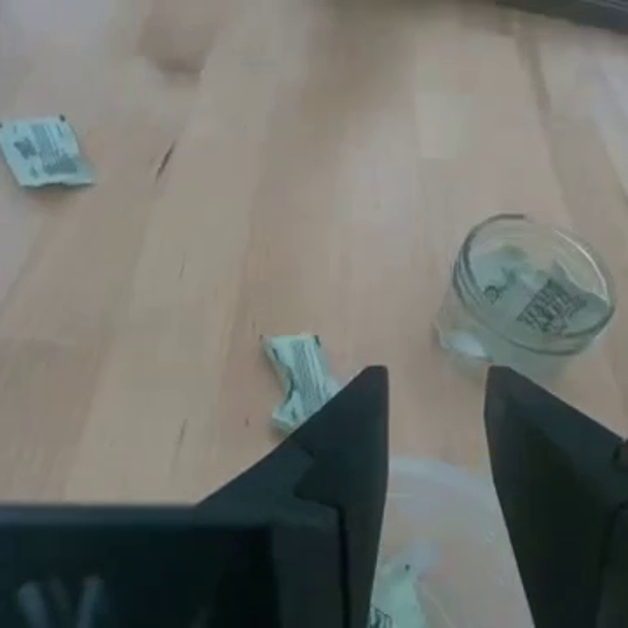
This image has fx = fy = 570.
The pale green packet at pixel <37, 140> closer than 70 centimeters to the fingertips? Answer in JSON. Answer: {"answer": true}
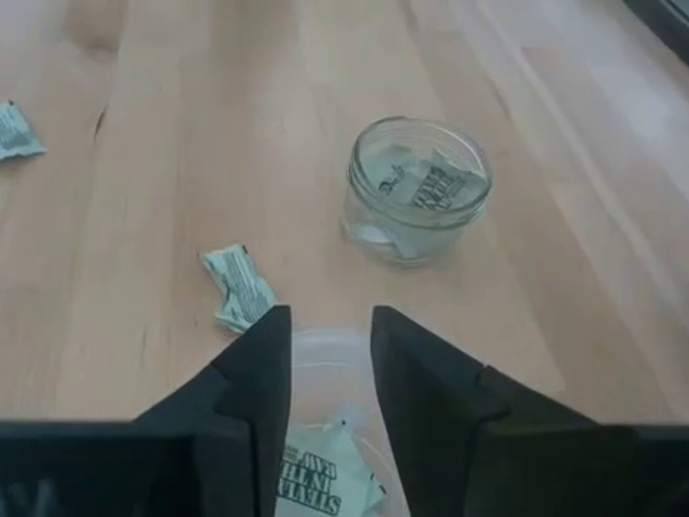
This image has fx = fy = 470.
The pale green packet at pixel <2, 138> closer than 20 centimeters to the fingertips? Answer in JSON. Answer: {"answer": false}
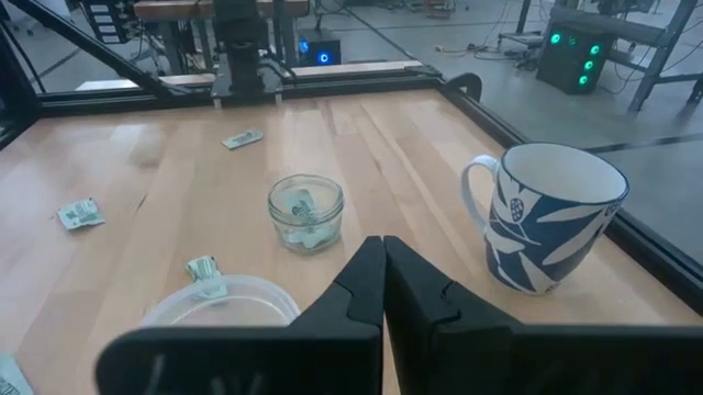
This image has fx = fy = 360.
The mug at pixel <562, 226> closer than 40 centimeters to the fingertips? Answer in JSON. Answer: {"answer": true}
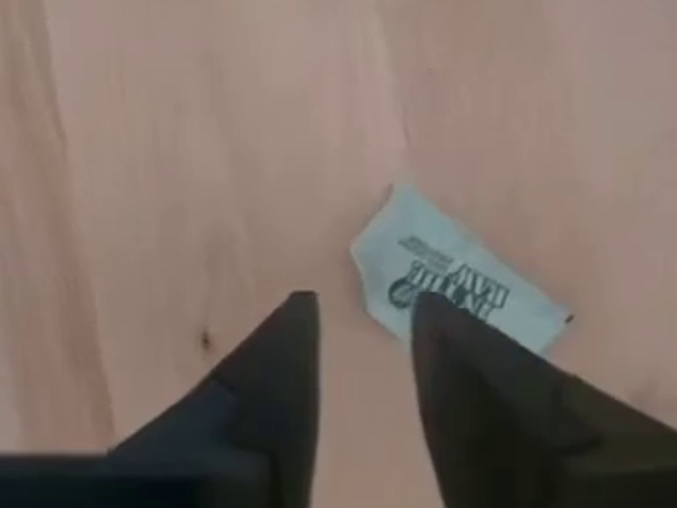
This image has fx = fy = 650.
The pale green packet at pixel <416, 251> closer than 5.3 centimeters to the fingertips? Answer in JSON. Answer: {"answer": false}
